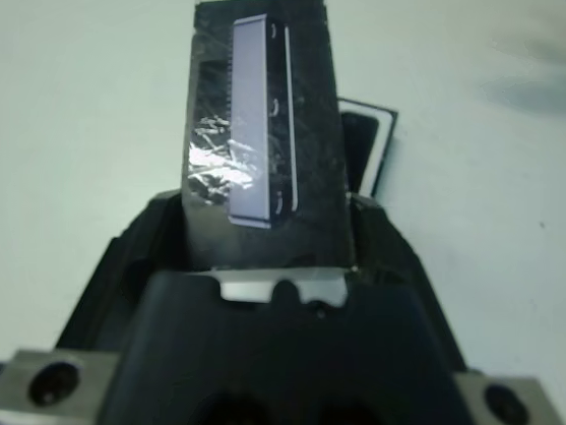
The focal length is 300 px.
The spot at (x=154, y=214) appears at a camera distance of 9 cm.
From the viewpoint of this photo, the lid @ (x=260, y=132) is 10 cm away.
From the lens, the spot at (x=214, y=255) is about 9 cm away.
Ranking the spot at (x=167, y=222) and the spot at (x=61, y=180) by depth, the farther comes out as the spot at (x=61, y=180).
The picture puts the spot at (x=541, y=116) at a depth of 26 cm.
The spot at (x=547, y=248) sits 21 cm from the camera.
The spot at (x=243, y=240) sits 9 cm from the camera.
